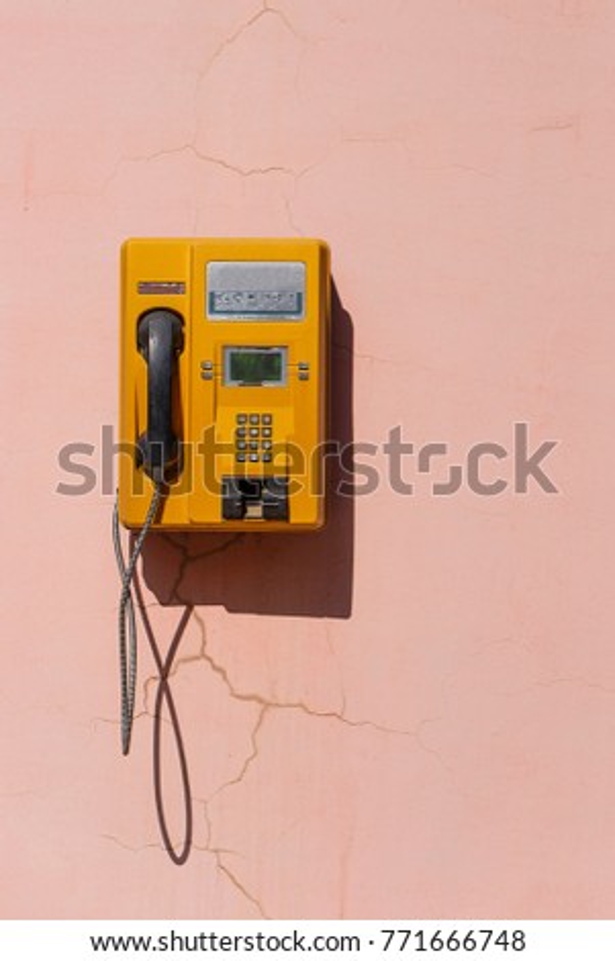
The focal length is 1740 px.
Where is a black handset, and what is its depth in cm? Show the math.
Position in the image: (160, 391)
Opposite edges: (158, 481), (160, 311)
Size in pixels = √((160 − 158)² + (481 − 311)²) = 170 px
Real size ≈ 20.6 cm
Distance = focal length × real size ÷ size in pixels = 1740 × 20.6 ÷ 170 = 210.8 cm
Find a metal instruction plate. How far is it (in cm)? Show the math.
Position in the image: (254, 291)
Opposite edges: (205, 291), (303, 291)
Size in pixels = 303 − 205 = 98 px
Real size ≈ 12.1 cm
Distance = focal length × real size ÷ size in pixels = 1740 × 12.1 ÷ 98 = 214.8 cm
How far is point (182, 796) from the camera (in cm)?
225.7
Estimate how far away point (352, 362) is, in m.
2.263
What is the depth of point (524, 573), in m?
2.251
